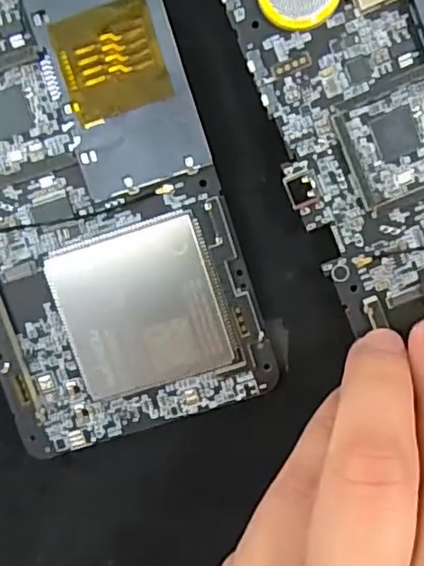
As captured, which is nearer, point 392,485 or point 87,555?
point 392,485

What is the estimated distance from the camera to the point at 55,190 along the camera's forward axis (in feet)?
0.527

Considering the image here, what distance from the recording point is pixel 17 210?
161 millimetres

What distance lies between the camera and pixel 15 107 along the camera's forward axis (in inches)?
6.19

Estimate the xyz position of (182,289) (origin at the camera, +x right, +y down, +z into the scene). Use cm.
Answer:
(-0.8, 0.2, 16.1)

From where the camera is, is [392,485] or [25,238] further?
[25,238]

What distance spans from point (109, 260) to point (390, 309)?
0.242ft

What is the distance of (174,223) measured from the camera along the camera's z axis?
16.1 cm

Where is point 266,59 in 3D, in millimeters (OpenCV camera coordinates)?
(13, -55, 154)

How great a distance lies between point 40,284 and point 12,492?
0.062m

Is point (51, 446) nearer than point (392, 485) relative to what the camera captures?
No

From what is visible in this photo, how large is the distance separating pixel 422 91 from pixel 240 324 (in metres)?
0.073

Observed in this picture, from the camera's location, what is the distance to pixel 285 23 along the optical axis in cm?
15.2

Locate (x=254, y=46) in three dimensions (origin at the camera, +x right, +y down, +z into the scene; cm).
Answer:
(1.1, -5.8, 15.4)

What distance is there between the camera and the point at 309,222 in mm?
159

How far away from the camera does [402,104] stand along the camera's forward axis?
0.155 meters

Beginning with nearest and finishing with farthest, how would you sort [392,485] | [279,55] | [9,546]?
[392,485] → [279,55] → [9,546]

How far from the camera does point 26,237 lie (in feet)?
0.532

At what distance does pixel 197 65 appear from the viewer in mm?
159

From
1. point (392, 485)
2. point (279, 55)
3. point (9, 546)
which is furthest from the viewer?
point (9, 546)

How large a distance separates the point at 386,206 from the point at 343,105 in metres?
0.027

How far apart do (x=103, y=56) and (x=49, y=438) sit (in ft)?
0.332

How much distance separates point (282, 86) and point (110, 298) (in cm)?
6.9
